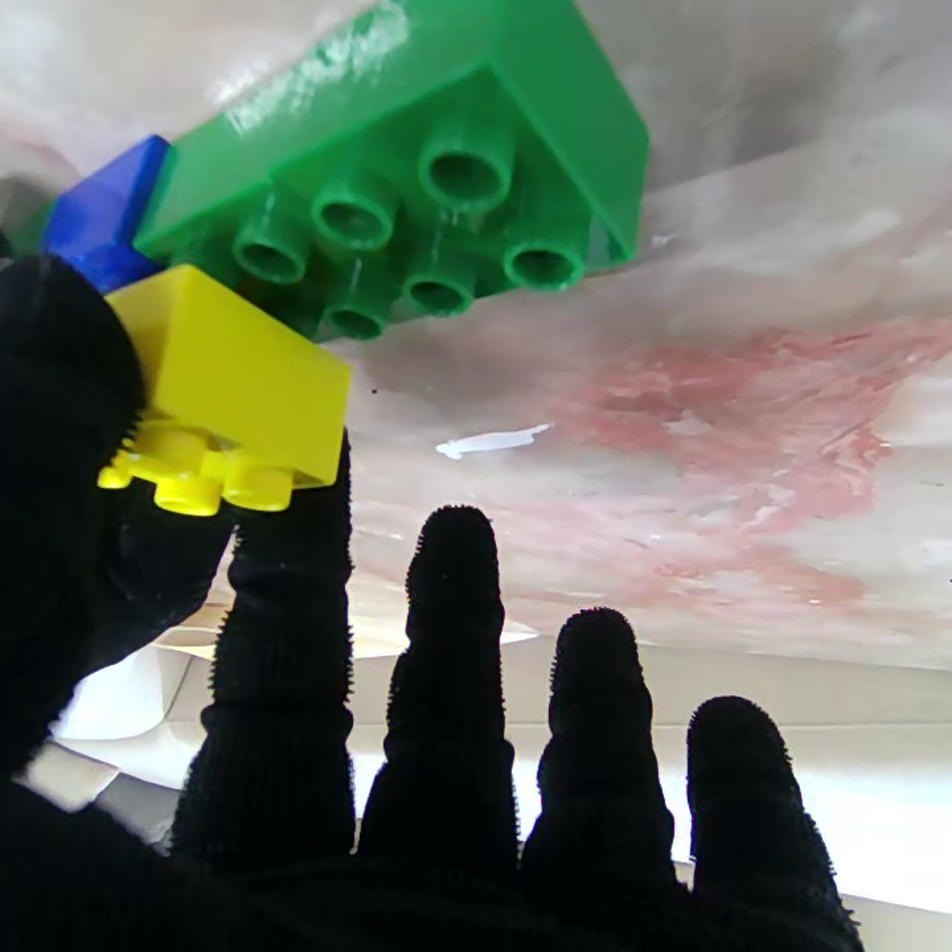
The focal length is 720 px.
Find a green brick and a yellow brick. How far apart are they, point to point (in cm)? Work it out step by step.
Green brick: at (407, 172), depth ≈ 8.1 cm
Yellow brick: at (230, 382), depth ≈ 9.6 cm
Gap in the image plane ≈ 3.2 cm
Depth gap = 9.6 - 8.1 = 1.5 cm
Distance = sqrt(gap in the image plane^2 + depth gap^2) = sqrt(3.2^2 + 1.5^2) = 3.5 cm
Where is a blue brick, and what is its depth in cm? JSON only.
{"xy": [106, 220], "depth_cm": 10.6}
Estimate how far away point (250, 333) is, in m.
0.099
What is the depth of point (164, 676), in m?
0.764
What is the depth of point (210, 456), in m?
0.101
